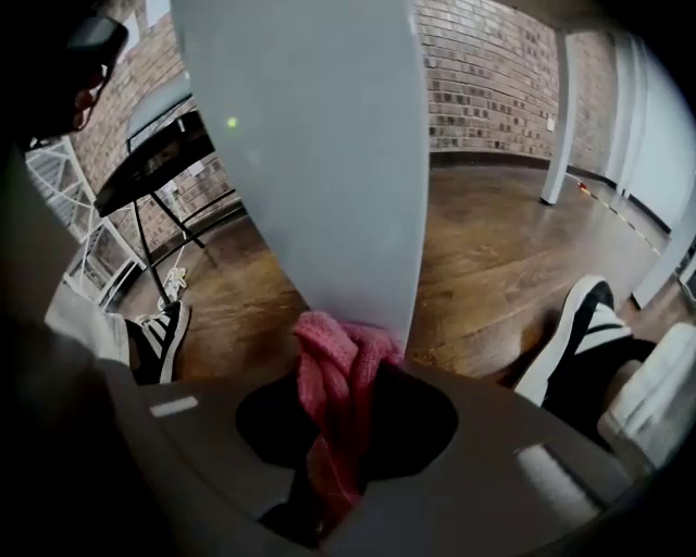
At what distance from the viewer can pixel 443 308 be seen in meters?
0.240

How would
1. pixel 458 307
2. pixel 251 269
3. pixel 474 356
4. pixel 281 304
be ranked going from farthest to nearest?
pixel 251 269
pixel 281 304
pixel 458 307
pixel 474 356

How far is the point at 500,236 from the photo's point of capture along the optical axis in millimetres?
316

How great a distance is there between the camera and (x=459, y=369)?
17.7 cm

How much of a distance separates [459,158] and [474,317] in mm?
994

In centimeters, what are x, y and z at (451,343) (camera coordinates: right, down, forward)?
(14.1, 9.8, 20.1)

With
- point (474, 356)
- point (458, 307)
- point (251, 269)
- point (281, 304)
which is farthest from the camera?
point (251, 269)

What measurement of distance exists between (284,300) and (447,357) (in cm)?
31.0

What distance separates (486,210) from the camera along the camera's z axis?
40.0 centimetres

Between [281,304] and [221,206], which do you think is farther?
[221,206]

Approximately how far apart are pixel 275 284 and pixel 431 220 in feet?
1.418

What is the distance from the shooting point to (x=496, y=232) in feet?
1.080

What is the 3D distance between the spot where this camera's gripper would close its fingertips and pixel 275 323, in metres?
0.239

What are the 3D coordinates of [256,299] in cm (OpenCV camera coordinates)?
(-22.1, 5.9, 34.5)

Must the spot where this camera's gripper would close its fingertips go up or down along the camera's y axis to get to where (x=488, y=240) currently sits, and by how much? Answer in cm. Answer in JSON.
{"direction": "up", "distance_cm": 13.1}

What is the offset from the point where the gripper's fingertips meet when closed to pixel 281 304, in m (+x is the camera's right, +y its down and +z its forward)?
(-0.141, 0.009, 0.217)

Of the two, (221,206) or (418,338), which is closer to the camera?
(418,338)

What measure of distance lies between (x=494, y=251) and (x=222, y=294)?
682 mm

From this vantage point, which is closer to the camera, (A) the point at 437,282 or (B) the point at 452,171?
(A) the point at 437,282

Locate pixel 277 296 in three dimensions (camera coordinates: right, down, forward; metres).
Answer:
(-0.163, 0.049, 0.339)

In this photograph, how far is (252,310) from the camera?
1.072 feet

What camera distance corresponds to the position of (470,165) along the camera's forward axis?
28.66 inches

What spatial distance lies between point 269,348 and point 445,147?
1.140 metres

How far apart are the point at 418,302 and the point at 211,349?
17.04 inches

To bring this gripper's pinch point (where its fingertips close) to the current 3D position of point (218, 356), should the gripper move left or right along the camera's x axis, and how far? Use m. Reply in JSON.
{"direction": "left", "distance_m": 0.270}

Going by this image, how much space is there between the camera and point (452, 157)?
2.380 feet

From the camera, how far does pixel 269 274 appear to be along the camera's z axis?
392mm
